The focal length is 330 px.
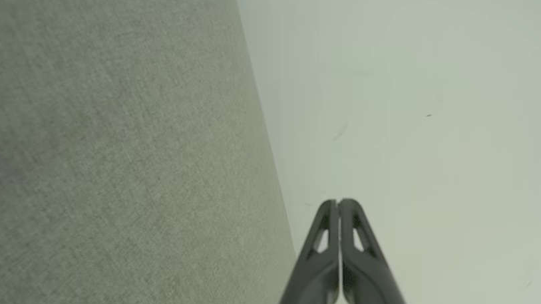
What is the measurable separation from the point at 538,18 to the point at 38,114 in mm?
628

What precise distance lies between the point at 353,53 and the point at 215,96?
0.350m

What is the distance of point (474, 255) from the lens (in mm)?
658

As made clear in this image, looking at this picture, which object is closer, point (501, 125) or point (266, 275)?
point (266, 275)

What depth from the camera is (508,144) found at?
0.542 meters

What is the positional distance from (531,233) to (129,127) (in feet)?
2.542

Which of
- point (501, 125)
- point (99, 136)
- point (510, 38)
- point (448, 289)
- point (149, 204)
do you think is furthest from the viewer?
point (448, 289)

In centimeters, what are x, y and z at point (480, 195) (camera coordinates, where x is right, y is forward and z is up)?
(42.7, 59.8, -8.7)

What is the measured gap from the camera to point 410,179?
24.61 inches

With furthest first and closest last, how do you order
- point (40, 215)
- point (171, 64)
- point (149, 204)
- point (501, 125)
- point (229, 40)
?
point (501, 125) > point (229, 40) > point (171, 64) > point (149, 204) > point (40, 215)

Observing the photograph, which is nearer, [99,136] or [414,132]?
[99,136]

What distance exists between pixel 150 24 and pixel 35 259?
14.2 cm

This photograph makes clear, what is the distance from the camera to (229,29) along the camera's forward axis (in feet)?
1.100

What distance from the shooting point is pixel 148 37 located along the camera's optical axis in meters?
0.209

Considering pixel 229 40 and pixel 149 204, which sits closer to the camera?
pixel 149 204

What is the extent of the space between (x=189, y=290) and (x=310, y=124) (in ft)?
1.479

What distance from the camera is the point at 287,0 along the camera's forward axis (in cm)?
54.1

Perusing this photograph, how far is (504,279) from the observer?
661 millimetres

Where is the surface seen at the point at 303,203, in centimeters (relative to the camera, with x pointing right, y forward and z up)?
(7.1, 70.2, -11.1)

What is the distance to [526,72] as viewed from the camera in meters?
0.489

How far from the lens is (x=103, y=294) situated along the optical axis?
157 millimetres

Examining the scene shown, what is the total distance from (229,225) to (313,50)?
1.277ft

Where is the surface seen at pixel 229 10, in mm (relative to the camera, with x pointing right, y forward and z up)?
(-38, 348, 140)
